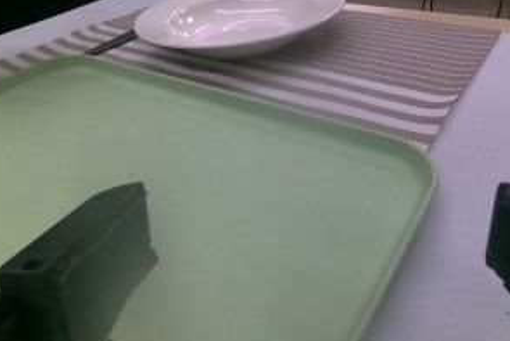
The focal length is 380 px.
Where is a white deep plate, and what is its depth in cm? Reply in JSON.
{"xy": [232, 19], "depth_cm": 42.6}
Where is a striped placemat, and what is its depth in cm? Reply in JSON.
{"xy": [376, 71], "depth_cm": 30.6}
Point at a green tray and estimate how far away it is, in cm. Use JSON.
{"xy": [291, 194], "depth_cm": 20.6}
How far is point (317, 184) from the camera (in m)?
0.210
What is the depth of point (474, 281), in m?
0.162
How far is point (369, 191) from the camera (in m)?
0.202
